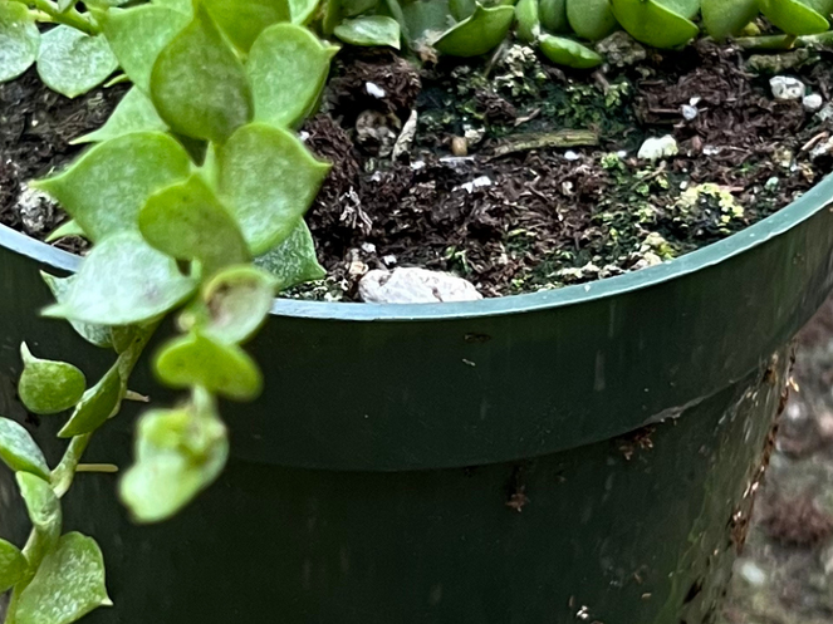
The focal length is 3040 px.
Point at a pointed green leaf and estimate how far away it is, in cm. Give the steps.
Pixel: (122, 283)
Opposite edges: (54, 294), (191, 276)
Size in the image = √((191 − 54)² + (294 − 276)²) = 138 px
Real size ≈ 1.3 cm
Distance = focal length × real size / size in the image = 3040 × 1.3 / 138 = 28.6 cm
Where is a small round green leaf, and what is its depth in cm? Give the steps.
Pixel: (266, 181)
Opposite edges: (265, 123), (269, 249)
Size in the image = √((269 − 265)² + (249 − 123)²) = 126 px
Real size ≈ 1.2 cm
Distance = focal length × real size / size in the image = 3040 × 1.2 / 126 = 29.0 cm
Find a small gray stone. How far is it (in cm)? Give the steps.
Pixel: (413, 286)
Opposite edges: (357, 286), (481, 294)
Size in the image = √((481 − 357)² + (294 − 286)²) = 124 px
Real size ≈ 1.5 cm
Distance = focal length × real size / size in the image = 3040 × 1.5 / 124 = 36.8 cm
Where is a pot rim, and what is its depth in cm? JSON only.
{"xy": [341, 310], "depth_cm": 34.0}
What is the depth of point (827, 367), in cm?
51.8
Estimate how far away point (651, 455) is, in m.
0.37
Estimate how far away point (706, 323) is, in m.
0.36
